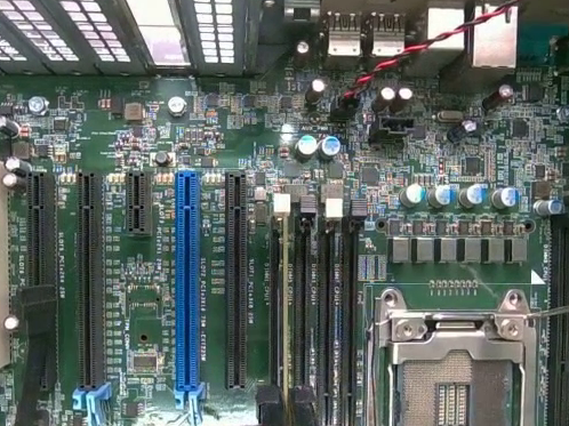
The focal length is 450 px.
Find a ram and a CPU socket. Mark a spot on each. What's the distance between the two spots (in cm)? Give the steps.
Ram: at (286, 312), depth ≈ 18.4 cm
CPU socket: at (451, 398), depth ≈ 19.9 cm
Difference in the image plane ≈ 8.5 cm
Depth difference = 19.9 − 18.4 = 1.5 cm
Total distance = √(difference in the image plane² + depth difference²) = √(8.5² + 1.5²) = 8.6 cm
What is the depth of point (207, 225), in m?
0.195
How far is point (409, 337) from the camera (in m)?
0.192
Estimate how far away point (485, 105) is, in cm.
19.6
